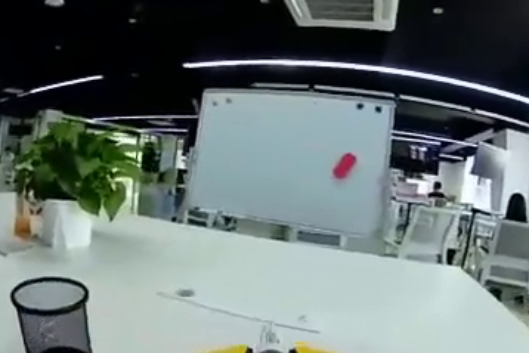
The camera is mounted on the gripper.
Prompt: What's the whiteboard's width, in centimeters? Digits only.
Response: 59.3

Prompt: distance from the potted plant at (74, 166) to the whiteboard at (268, 151), in centimeters? Digits only.
Response: 88.7

Prompt: Compute the depth of the whiteboard in camera coordinates. Answer in centimeters. Digits only.
Response: 136.4

